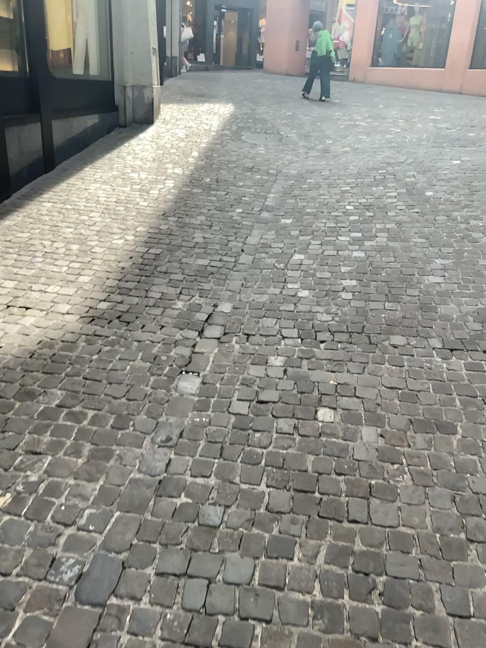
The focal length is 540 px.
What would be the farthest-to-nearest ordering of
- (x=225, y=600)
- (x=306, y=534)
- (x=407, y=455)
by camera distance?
(x=407, y=455) → (x=306, y=534) → (x=225, y=600)

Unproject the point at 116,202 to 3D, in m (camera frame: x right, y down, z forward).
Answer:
(-1.16, -1.05, 5.00)

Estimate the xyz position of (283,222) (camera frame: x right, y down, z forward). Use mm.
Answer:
(351, -797, 4590)

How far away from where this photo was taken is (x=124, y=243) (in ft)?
13.7

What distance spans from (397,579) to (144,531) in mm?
828

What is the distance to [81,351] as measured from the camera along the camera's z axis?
2.80 metres

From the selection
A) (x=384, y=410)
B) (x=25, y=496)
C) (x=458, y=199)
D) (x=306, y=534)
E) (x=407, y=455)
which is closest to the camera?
(x=306, y=534)

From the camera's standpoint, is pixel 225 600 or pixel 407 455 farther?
pixel 407 455

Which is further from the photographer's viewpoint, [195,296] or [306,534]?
[195,296]

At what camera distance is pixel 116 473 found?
2066 mm

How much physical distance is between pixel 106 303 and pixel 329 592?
217 cm

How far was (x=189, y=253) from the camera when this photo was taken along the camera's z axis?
13.2ft

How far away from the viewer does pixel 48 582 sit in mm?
1661

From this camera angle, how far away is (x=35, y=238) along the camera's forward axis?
4219mm

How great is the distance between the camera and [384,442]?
7.29 ft

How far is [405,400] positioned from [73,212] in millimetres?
3438

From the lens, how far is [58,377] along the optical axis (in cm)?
260

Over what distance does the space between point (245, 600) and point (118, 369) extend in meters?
1.37

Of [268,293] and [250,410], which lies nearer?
[250,410]

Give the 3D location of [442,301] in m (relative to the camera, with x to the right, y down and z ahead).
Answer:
(1.23, -0.10, 3.31)

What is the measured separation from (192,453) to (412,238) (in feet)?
9.26

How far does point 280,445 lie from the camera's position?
222cm

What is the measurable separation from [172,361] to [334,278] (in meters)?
1.41
